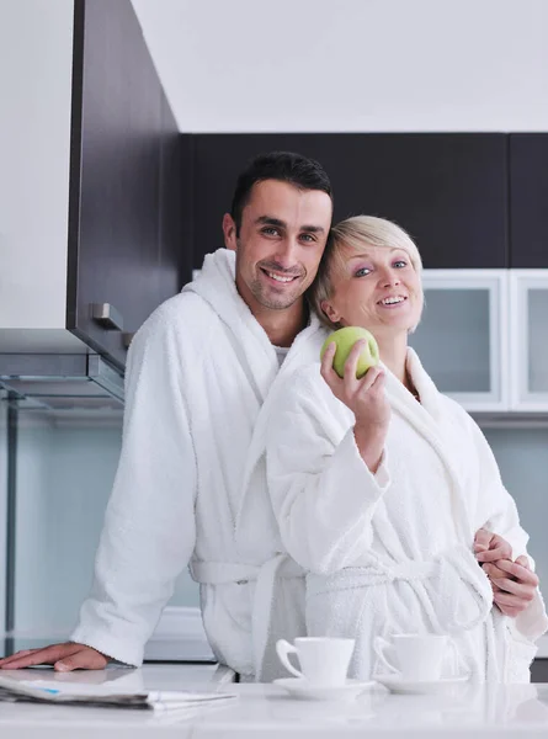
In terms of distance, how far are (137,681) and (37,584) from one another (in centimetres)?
167

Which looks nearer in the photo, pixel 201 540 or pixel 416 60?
pixel 201 540

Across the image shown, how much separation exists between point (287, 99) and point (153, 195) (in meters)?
0.98

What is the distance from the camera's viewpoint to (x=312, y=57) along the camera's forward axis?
351 cm

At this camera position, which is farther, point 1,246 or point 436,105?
point 436,105

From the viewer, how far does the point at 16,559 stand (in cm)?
300

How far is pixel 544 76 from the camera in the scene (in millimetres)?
3520

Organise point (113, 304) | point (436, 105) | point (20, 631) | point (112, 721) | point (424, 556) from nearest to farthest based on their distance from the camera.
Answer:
point (112, 721)
point (424, 556)
point (113, 304)
point (20, 631)
point (436, 105)

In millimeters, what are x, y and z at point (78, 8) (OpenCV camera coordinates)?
(-343, -633, 2012)

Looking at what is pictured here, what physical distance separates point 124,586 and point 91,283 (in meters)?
0.56

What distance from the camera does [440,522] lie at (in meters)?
1.84

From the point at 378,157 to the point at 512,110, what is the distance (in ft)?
2.27

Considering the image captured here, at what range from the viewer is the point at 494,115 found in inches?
137

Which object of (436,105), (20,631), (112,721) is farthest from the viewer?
(436,105)

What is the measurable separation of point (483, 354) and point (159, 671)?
150cm

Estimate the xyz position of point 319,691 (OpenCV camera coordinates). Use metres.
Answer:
(0.05, 0.37, 1.32)

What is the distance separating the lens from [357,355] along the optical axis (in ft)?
5.21

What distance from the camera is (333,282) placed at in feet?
6.85

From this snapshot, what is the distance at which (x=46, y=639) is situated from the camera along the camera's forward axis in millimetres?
2801

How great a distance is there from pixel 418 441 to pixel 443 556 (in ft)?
0.69

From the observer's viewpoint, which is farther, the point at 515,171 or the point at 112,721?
the point at 515,171

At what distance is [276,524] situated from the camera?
1.91 meters

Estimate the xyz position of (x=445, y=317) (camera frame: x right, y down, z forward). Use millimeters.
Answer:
(450, -138, 3023)
